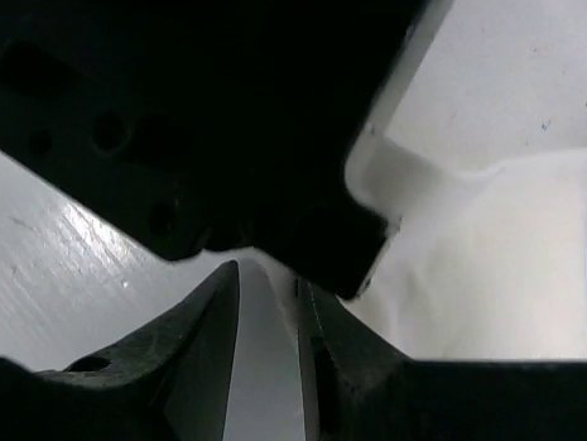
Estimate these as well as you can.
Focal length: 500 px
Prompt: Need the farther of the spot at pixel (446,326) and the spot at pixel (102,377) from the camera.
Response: the spot at pixel (446,326)

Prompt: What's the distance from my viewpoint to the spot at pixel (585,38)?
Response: 6.3 inches

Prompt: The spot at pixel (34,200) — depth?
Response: 5.8 inches

